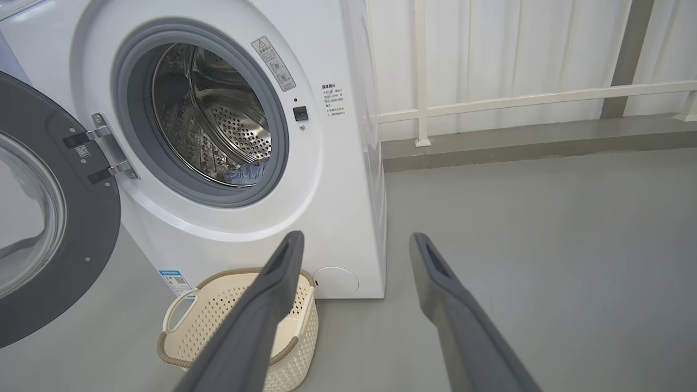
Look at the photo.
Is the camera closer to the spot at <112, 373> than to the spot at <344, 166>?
no

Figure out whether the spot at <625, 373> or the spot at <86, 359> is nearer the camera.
the spot at <625, 373>

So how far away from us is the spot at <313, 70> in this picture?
15.4in

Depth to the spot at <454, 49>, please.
41.9in

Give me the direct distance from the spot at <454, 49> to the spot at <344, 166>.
36.1in

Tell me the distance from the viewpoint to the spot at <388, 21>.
40.5in

